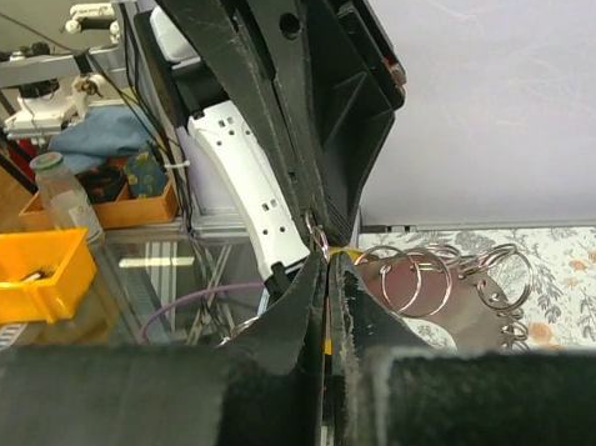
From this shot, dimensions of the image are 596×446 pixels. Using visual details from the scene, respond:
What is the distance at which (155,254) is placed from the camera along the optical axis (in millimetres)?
823

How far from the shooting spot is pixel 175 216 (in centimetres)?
88.2

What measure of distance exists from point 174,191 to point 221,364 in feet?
2.832

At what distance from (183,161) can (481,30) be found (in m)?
0.501

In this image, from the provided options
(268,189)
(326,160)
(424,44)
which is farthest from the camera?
(424,44)

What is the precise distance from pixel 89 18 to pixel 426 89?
146.7 centimetres

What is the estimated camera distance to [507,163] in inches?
29.55

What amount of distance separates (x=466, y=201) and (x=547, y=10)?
12.46 inches

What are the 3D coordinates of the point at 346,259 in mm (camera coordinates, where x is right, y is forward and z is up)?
(14, 135, -10)

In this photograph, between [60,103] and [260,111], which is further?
[60,103]

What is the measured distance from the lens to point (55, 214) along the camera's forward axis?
79.9cm

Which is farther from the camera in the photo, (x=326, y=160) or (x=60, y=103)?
(x=60, y=103)

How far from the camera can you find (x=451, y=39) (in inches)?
25.66

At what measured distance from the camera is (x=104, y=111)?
1.052 meters

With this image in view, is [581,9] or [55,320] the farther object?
[55,320]

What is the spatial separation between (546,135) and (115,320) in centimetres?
68.9

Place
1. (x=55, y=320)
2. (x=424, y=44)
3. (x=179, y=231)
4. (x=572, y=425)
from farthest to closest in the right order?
1. (x=179, y=231)
2. (x=55, y=320)
3. (x=424, y=44)
4. (x=572, y=425)

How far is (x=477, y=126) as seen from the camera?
0.722m

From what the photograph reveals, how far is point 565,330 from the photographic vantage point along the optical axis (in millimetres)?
577

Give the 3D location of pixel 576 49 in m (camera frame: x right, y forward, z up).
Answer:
(0.383, 0.633, 0.239)

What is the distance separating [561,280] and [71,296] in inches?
26.79

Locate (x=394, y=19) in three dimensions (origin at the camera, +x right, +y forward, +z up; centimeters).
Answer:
(13.1, 64.7, 27.8)

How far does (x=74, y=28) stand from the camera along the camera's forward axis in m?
1.758
